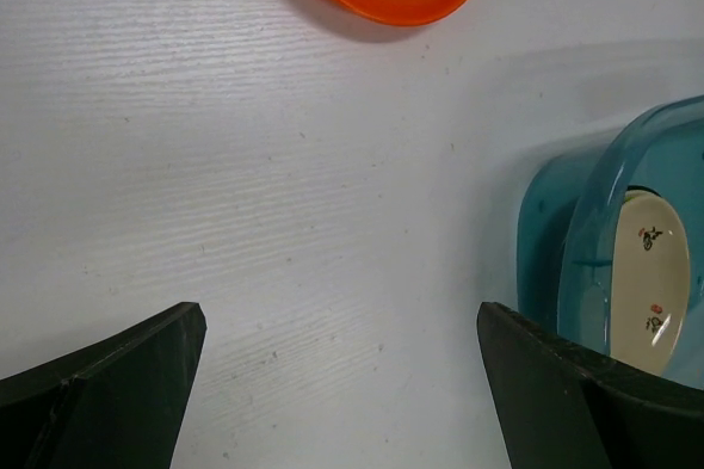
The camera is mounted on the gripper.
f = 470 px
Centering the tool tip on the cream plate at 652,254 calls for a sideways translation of 23.9cm to the right.
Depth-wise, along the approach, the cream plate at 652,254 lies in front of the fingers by 15.0cm.
